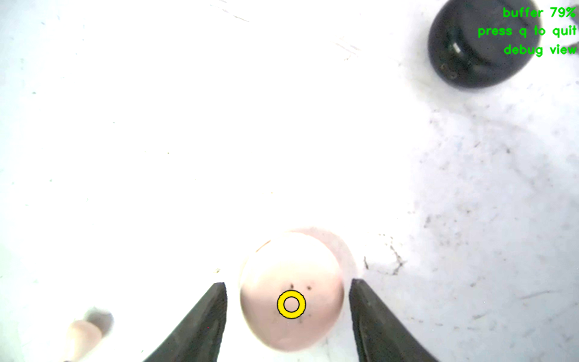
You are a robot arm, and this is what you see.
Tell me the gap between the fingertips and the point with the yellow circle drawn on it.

0.6 centimetres

